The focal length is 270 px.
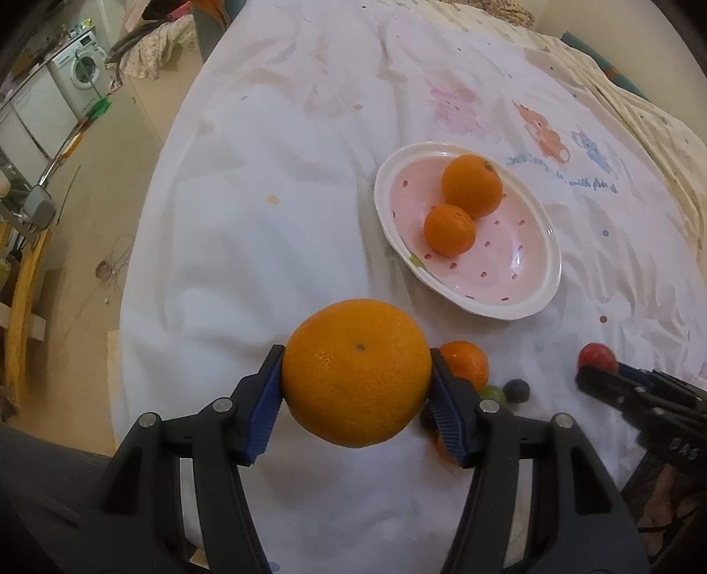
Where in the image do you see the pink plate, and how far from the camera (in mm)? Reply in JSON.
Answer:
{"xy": [521, 265], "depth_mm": 232}

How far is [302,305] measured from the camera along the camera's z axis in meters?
0.178

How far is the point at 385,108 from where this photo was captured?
0.280m

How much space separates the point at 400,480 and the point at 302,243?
18.0 centimetres

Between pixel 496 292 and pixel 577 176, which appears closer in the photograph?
pixel 496 292

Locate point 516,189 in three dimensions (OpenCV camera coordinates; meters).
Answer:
(0.181, -0.106, 0.255)

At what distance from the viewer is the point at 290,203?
0.665ft

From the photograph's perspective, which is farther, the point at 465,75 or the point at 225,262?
the point at 465,75

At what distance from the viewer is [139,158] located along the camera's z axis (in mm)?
840

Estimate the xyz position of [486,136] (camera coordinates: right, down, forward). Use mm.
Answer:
(178, -200, 300)

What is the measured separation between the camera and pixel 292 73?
275mm

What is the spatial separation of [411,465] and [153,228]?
11.77 inches

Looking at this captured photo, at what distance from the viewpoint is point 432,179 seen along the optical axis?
0.840 ft

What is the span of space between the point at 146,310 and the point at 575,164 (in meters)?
0.590

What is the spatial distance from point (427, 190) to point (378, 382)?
8.47 inches

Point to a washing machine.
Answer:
[80,70]

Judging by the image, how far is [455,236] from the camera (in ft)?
0.667

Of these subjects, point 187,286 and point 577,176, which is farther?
point 577,176

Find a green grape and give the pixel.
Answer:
(491,393)

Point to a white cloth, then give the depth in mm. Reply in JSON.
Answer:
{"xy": [273, 265], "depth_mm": 180}

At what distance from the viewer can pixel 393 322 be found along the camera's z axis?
0.340ft

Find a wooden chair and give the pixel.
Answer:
(26, 282)

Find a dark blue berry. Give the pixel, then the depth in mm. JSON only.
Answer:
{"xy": [517, 390], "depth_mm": 168}
